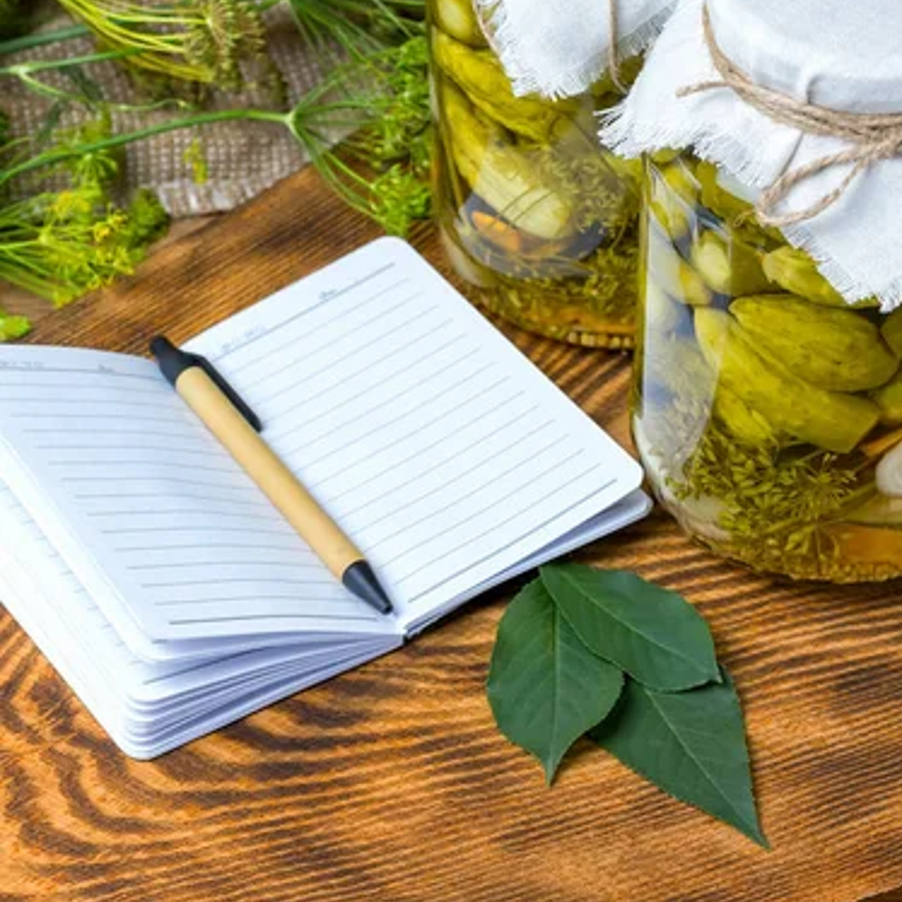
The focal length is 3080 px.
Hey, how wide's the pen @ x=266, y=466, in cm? ~1 centimeter
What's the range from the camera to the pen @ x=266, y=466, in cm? ~95 centimeters
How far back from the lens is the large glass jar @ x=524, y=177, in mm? ~964 millimeters
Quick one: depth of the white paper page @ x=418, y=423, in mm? ~982 millimeters
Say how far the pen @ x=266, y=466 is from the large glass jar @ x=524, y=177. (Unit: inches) ~5 inches
